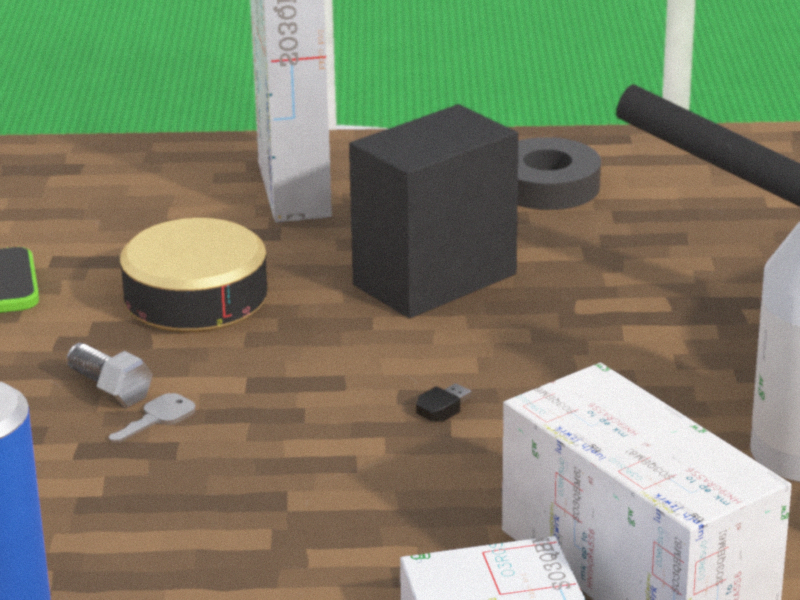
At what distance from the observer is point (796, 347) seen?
107.4 cm

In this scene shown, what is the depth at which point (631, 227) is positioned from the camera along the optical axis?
1.358 meters

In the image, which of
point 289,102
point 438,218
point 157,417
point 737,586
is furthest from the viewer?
point 289,102

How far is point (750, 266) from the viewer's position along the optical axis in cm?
131.1

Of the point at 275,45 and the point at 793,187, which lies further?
the point at 275,45

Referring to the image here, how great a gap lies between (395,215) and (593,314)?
131 mm

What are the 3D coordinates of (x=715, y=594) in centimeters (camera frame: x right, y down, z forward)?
(14.2, 13.3, 97.3)

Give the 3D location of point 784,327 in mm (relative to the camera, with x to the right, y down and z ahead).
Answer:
(191, 14, 1074)

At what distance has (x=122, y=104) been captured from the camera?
3.550 m

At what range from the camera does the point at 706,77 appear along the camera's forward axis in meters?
3.613

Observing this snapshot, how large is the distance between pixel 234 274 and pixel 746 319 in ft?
0.976

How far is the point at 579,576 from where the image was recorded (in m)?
1.029

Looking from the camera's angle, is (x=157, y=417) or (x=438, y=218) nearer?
(x=157, y=417)

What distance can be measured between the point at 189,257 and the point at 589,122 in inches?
89.04

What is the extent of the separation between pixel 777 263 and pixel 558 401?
0.136 meters

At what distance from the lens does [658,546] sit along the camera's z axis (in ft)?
3.174

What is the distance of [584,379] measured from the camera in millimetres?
1054
